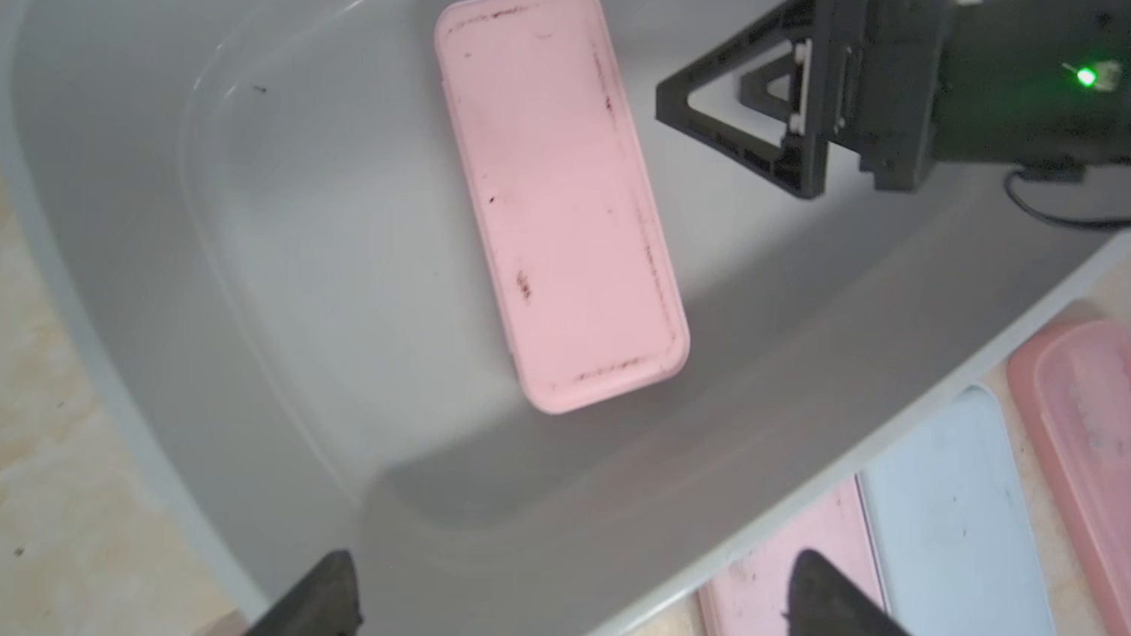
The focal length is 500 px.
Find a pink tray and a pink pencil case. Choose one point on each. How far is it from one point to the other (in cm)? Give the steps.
Pink tray: at (743, 601), depth: about 24.2 cm
Pink pencil case: at (587, 295), depth: about 25.2 cm
Difference across the image: about 15.5 cm
Depth difference = 25.2 - 24.2 = 1.0 cm
Straight-line distance = sqrt(difference across the image^2 + depth difference^2) = sqrt(15.5^2 + 1.0^2) = 15.5 cm
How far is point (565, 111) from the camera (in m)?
0.26
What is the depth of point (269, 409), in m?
0.25
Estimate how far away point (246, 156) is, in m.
0.27
